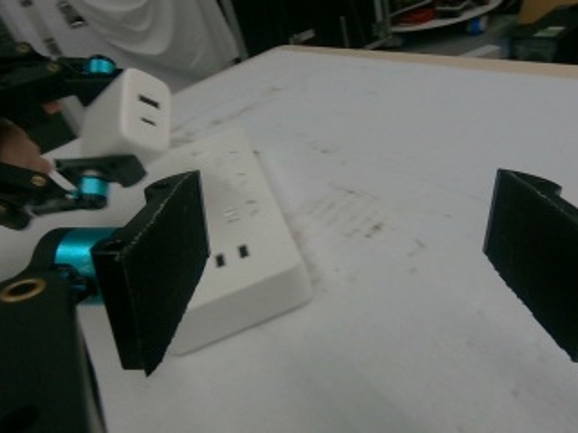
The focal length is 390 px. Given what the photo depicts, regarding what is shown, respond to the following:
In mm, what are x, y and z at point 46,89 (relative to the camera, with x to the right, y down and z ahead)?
(-138, -73, 233)

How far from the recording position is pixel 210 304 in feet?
0.664

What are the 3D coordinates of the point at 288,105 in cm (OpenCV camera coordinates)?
(0.0, -13.4, 47.3)

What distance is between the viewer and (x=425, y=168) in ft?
0.966

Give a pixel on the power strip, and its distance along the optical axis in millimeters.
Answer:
[250, 262], 217 millimeters

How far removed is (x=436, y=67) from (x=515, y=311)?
35.3 centimetres

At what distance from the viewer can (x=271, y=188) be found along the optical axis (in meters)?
0.330

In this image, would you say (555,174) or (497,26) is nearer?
(555,174)

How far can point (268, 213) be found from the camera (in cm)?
25.0

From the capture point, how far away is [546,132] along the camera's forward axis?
0.945ft

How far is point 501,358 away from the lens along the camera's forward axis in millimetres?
166

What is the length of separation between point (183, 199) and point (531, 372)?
157 mm

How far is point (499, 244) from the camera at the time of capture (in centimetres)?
9.9

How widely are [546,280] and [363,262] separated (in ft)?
0.508

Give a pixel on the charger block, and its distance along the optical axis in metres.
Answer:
(127,112), 0.208 metres

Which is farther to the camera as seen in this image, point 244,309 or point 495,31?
point 495,31

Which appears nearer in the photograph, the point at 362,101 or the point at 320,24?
the point at 362,101

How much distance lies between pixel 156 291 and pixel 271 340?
13.8 centimetres

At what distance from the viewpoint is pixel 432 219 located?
0.814 feet
